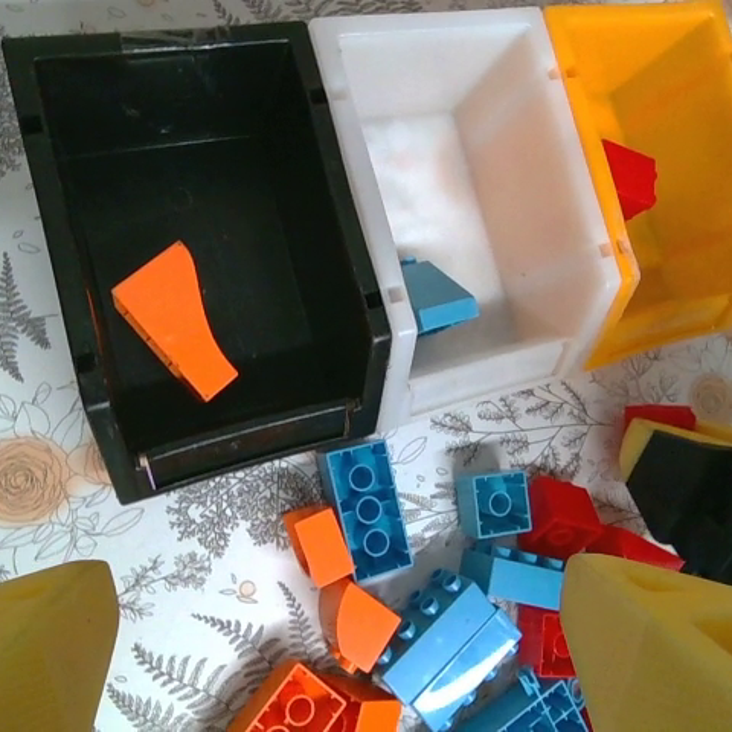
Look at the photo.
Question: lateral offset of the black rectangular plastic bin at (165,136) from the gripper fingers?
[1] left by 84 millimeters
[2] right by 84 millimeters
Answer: [1]

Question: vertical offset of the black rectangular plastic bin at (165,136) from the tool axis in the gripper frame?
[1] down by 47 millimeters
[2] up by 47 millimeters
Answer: [2]

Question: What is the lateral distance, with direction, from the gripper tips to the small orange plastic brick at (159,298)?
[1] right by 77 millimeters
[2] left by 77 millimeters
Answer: [2]

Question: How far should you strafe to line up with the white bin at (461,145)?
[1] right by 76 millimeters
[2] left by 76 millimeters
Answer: [1]

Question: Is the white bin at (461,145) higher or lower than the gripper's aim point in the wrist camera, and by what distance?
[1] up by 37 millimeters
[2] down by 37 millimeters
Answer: [1]

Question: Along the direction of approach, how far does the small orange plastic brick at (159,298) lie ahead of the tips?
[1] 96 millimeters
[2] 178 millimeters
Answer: [2]

